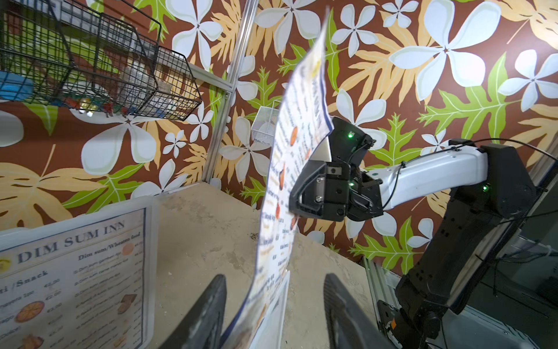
**Work out whether, in its camera frame, the gripper shifts up or down to point straight at the menu located at x=76, y=292.**
Down.

**Is the menu located at x=76, y=292 still farther away than 36 millimetres along the line the tool tip is pointing?**
Yes.

**To get my fingers lined up with the menu located at x=76, y=292, which way and how far do I move sideways?**
Left by 200 millimetres.

